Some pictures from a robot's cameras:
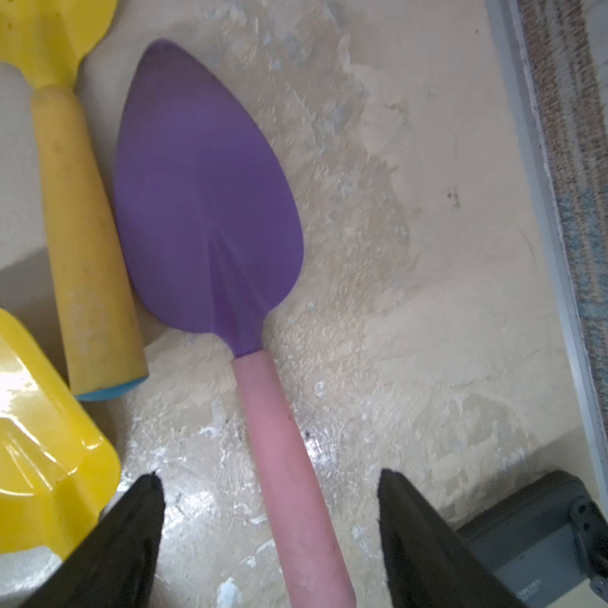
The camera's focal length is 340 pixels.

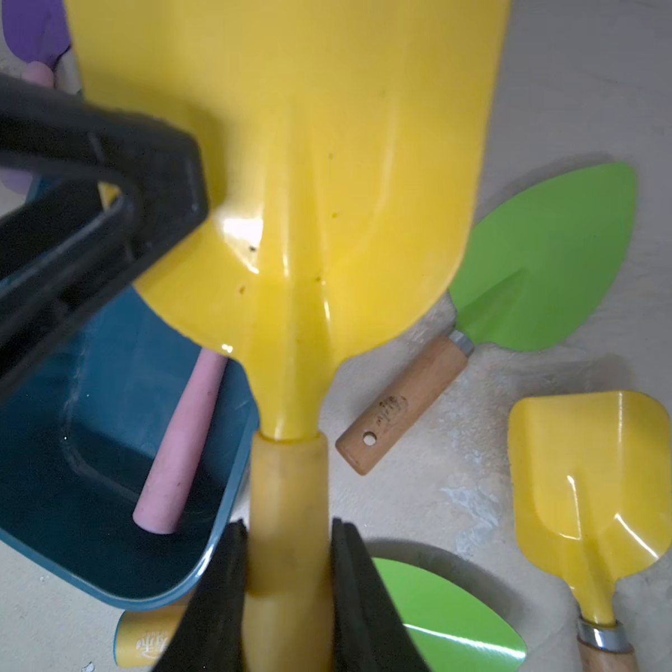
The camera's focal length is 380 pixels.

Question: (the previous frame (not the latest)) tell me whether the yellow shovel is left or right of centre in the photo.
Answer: left

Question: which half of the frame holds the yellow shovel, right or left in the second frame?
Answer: right

